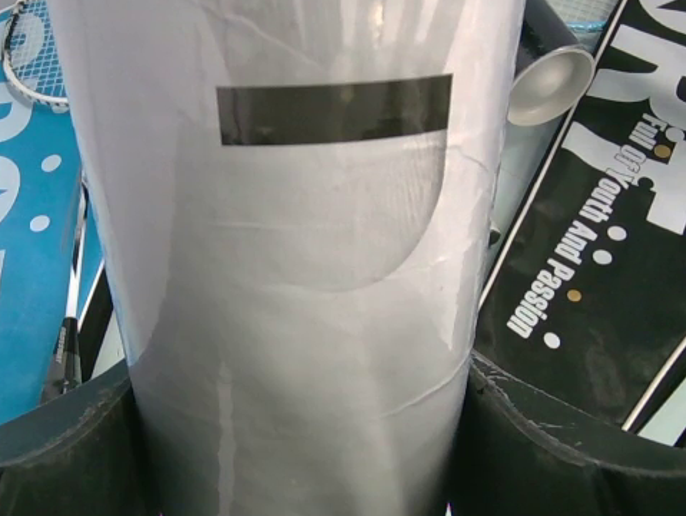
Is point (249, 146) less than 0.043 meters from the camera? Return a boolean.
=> false
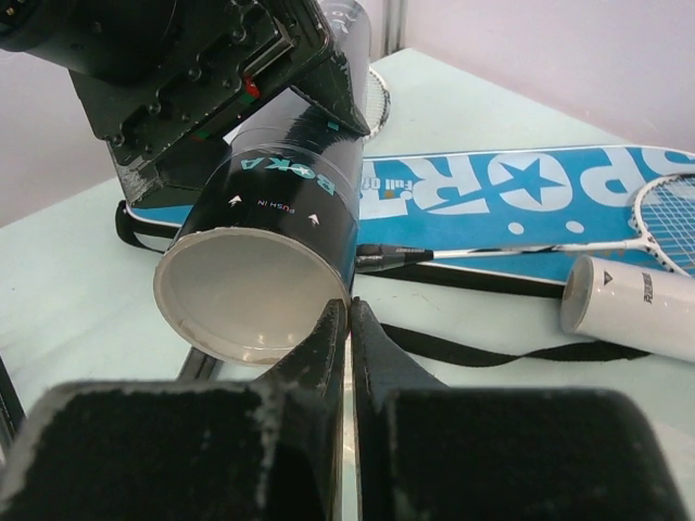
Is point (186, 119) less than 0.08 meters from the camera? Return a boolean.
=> false
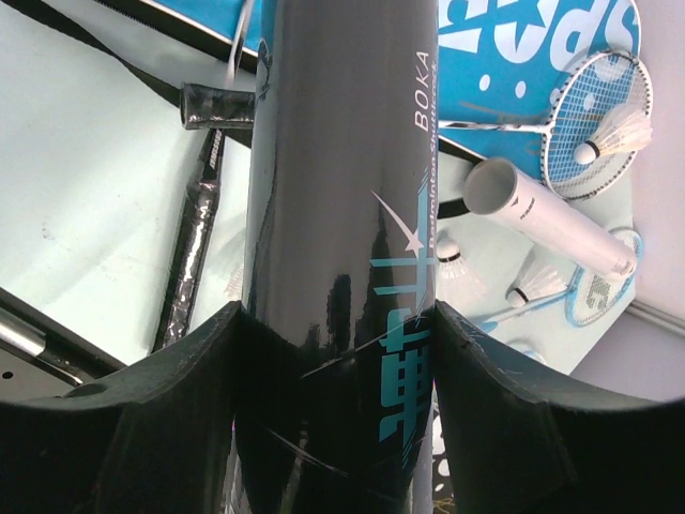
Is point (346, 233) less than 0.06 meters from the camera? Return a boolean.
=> false
